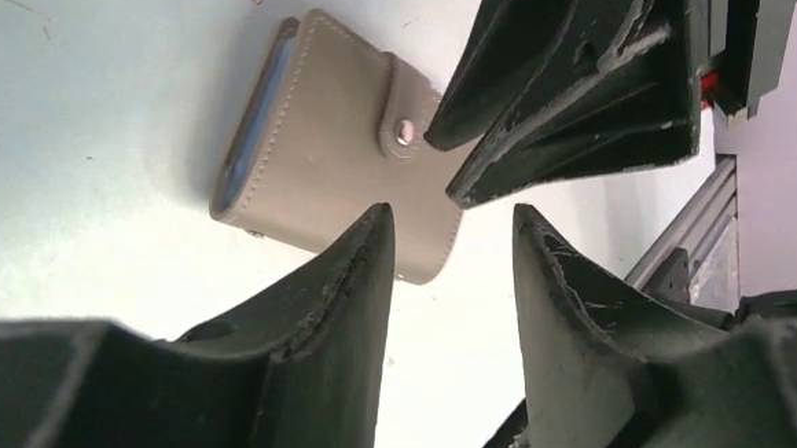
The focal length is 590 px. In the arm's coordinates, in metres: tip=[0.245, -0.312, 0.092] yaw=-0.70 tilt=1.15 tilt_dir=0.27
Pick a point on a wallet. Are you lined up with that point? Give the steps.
Wallet: pixel (331, 154)
Where the gripper would land if lowered vertically: (285, 197)
Error right in the picture ≈ 0.019 m
Error up in the picture ≈ 0.013 m
Picture right, in the arm's axes = (cos(yaw), sin(yaw)) = (cos(-0.70), sin(-0.70)) = (0.765, -0.644)
Picture up, in the arm's axes = (-sin(yaw), cos(yaw)) = (0.644, 0.765)
Move = error right × picture right + error up × picture up = 0.019 × (0.765, -0.644) + 0.013 × (0.644, 0.765) = (0.023, -0.002) m
New position = tip + move = (0.245, -0.312) + (0.023, -0.002) = (0.268, -0.314) m
Length of the move = √(0.023² + (-0.002)²) = 0.023 m
Lined up (within 0.02 m)? 0.023 ≥ 0.02, so no
